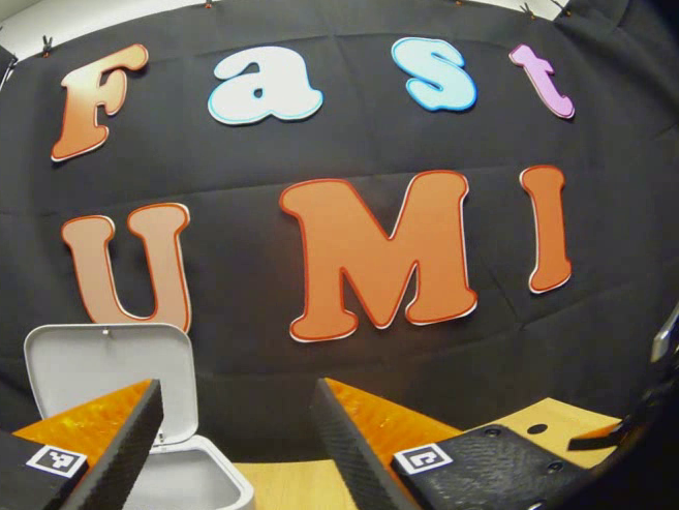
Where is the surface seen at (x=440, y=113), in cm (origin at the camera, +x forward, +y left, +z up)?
(31.6, -12.0, 16.2)

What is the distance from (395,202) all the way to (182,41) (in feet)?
1.02

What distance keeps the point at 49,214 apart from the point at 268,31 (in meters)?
0.34

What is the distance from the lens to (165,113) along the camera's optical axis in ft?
0.88

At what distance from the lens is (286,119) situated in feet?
0.95

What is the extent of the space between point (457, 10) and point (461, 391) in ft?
1.82

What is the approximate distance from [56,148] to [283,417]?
403mm

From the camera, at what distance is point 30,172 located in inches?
9.20

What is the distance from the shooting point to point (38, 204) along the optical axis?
0.777 ft

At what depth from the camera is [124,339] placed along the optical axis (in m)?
0.14

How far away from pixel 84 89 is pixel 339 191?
32.3 cm

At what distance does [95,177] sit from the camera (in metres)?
0.25

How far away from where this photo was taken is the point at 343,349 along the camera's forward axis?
29.1cm

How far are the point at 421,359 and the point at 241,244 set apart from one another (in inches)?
8.28

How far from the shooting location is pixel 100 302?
0.833 ft

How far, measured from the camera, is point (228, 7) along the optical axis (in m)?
0.28

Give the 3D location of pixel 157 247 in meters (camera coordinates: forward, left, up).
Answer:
(0.264, 0.162, 0.005)

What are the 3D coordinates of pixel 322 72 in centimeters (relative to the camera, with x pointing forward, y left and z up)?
(30.0, 0.4, 21.3)
